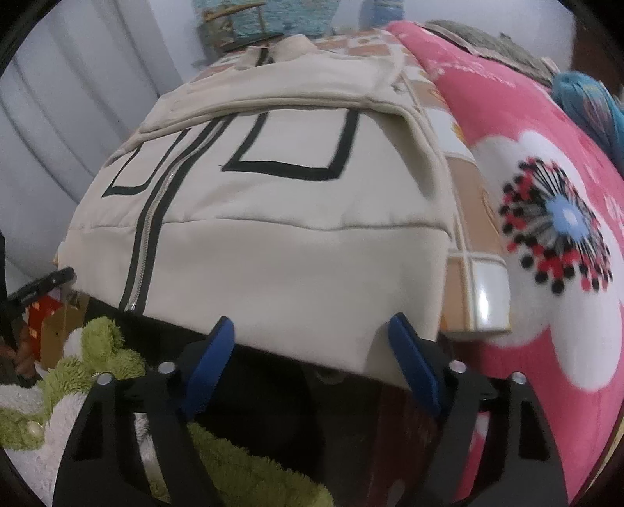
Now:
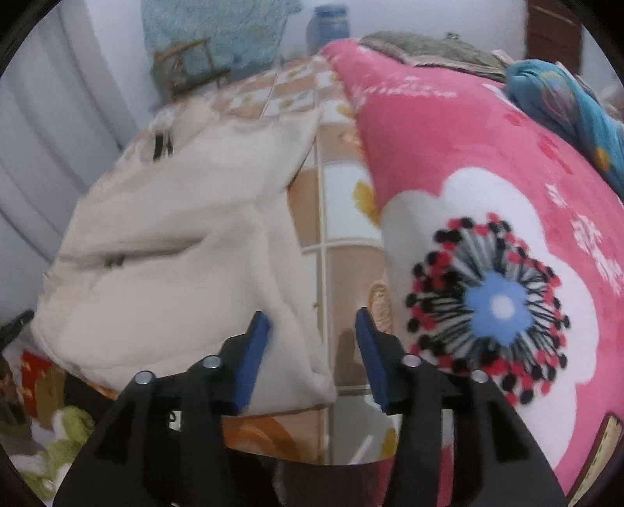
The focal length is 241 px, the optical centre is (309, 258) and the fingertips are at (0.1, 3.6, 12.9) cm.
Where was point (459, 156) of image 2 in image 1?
[527, 123]
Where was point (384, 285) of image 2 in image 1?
[487, 192]
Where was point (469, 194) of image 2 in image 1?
[538, 146]
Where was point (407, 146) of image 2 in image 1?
[487, 107]
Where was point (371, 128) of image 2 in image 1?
[453, 91]
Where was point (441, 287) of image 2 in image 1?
[528, 198]
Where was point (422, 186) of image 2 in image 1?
[504, 133]
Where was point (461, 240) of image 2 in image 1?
[537, 169]
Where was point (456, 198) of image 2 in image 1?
[530, 146]
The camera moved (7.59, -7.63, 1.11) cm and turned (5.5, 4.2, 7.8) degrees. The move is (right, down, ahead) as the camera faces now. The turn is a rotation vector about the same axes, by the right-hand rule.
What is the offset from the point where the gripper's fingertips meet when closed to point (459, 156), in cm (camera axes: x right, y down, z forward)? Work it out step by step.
Match in image 1: (527, 123)
Lens distortion: too large to triangulate
Estimated depth ≈ 17.2 cm
Right of the camera ≈ 13.6 cm
Down from the camera ≈ -9.1 cm
From the fingertips = (right, down, depth) - fingertips = (13.6, -9.1, 17.2) - (0.1, 3.6, 12.9) = (13.5, -12.7, 4.3) cm
If I closed now, would that point be between the fingertips? no
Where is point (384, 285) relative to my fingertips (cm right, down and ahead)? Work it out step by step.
Match in image 1: (487, 192)
Lens distortion: too large to triangulate
Estimated depth ≈ 15.7 cm
Right of the camera ≈ 5.1 cm
Down from the camera ≈ 1.8 cm
From the fingertips = (right, down, depth) - fingertips = (5.1, 1.8, 15.7) - (0.1, 3.6, 12.9) = (5.0, -1.8, 2.8) cm
If I closed now, would that point be between the fingertips? no
